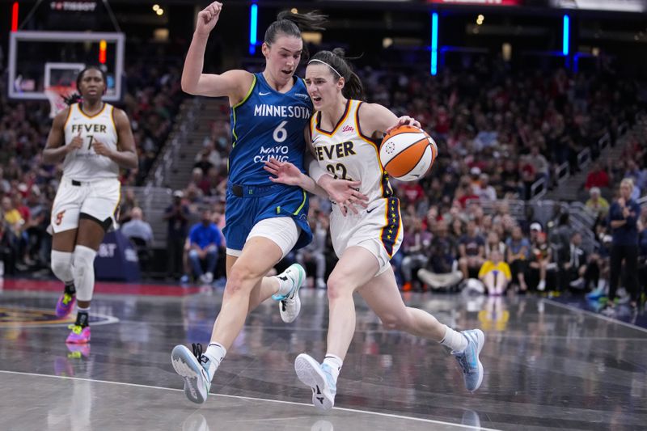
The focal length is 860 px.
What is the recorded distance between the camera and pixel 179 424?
4.45m

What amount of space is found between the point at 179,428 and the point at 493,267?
1221 centimetres

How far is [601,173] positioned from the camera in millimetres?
20688

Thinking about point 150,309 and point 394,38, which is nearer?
point 150,309

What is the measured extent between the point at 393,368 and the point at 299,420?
6.81ft

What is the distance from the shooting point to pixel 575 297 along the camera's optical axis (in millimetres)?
15703

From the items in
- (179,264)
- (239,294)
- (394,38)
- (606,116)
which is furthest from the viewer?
(394,38)

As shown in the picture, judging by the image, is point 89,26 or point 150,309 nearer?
point 150,309

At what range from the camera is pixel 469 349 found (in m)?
5.69

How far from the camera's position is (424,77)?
27047mm

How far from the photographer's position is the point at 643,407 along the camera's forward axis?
5.32 meters

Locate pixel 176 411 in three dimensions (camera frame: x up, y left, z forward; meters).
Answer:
(-1.09, 0.81, 4.75)

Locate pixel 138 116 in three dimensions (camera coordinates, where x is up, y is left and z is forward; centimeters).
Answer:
(282, 529, 2456)

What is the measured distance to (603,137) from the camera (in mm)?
23625

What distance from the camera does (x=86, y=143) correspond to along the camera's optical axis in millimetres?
7539

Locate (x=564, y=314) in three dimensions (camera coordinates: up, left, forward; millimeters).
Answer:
(-1366, -3314, 11781)

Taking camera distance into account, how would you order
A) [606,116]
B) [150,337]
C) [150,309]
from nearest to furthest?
[150,337] → [150,309] → [606,116]

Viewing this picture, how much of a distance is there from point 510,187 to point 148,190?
26.8 ft

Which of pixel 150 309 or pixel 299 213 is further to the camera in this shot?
pixel 150 309

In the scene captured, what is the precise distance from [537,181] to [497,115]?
3.91 meters

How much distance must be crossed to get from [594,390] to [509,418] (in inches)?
51.0

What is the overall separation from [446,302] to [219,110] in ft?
46.2

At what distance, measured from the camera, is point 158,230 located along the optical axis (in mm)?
19188
